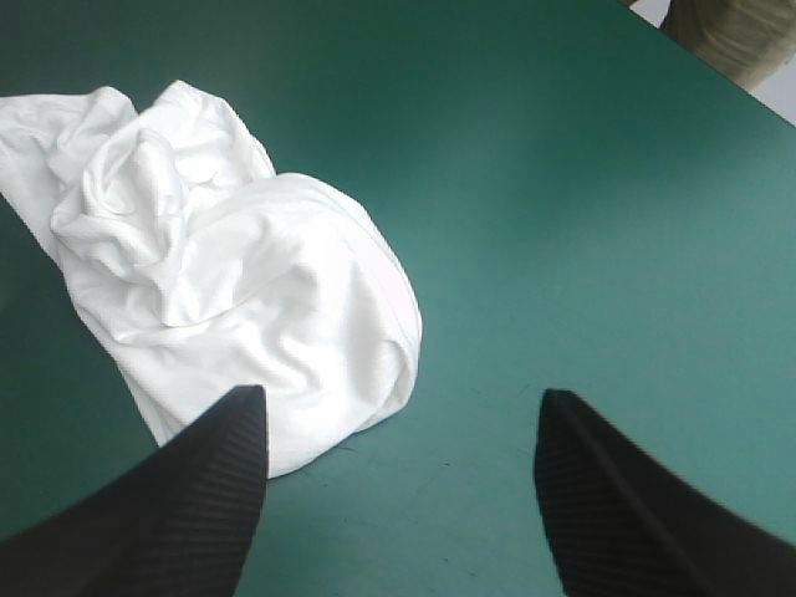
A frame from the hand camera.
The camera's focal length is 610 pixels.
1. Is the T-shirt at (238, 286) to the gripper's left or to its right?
left
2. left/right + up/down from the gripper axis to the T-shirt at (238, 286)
10.4 cm to the left, then 7.7 cm down
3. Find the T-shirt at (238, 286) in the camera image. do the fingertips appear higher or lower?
lower
